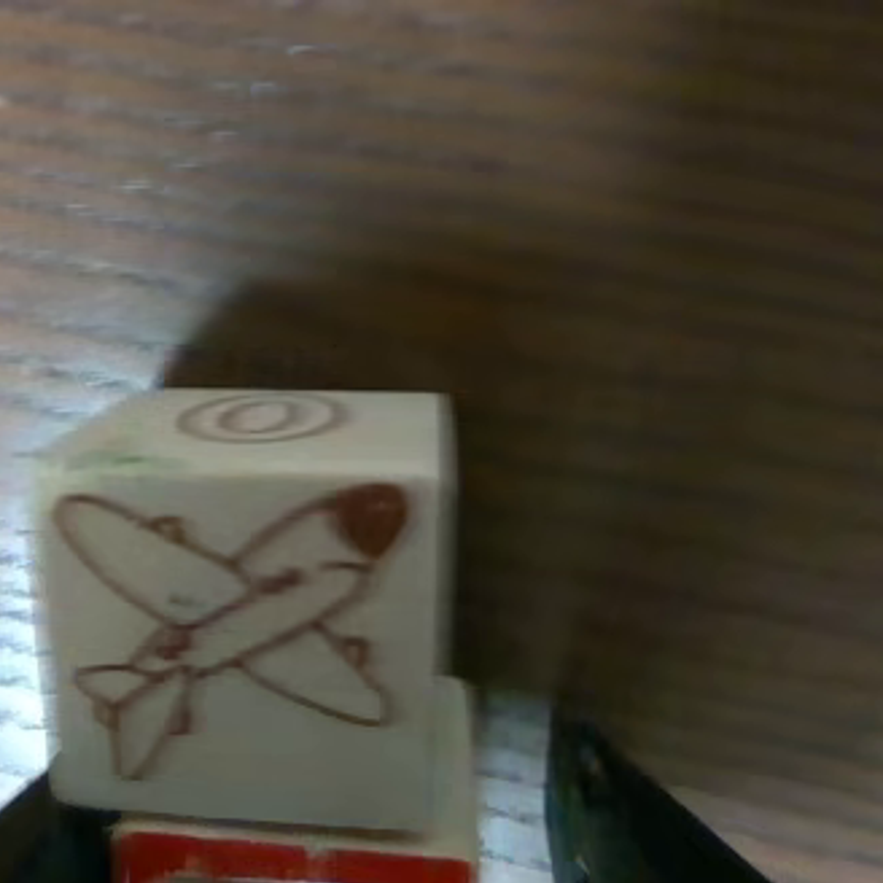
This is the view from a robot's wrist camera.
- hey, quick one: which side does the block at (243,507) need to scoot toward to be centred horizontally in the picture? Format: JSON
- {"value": "right"}
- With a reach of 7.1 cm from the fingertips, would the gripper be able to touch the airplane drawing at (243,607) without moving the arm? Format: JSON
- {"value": true}
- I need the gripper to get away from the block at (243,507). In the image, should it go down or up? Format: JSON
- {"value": "down"}
